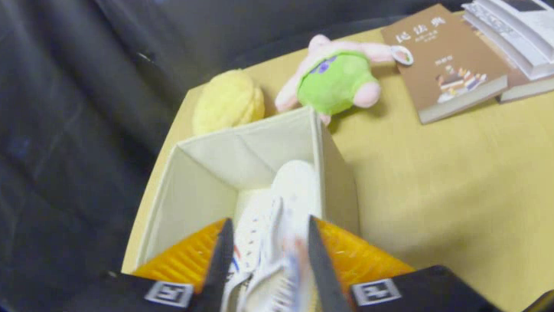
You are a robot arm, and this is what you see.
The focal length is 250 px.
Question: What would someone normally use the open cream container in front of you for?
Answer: It is normally used for storing and organising small items.

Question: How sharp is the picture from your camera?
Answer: The picture is rather soft and blurry, especially around the gripper and the things right by it.

Question: How far away does the yellow plush near x=229, y=101 sit from the point where this was shot? Reply in plain English.
Answer: In camera coordinates, the yellow plush near x=229, y=101 has a depth of 472 millimeters.

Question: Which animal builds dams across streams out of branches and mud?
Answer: Beavers build dams out of branches and mud.

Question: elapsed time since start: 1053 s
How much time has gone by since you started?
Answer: 1053 seconds

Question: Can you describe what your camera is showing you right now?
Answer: Your gripper is reaching into an open cream box holding white items on a yellow table, with a yellow plush, a pink and green plush and some books nearby, and black cloth to the left.

